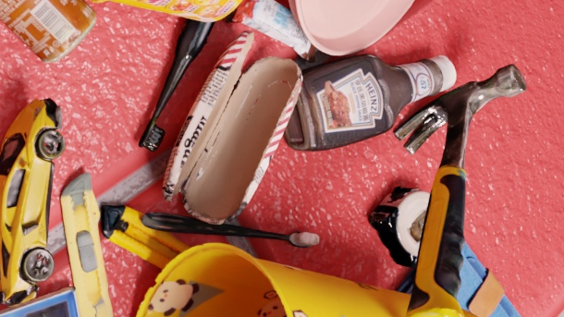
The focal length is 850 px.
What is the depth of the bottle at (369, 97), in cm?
81.2
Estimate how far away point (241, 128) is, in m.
0.678
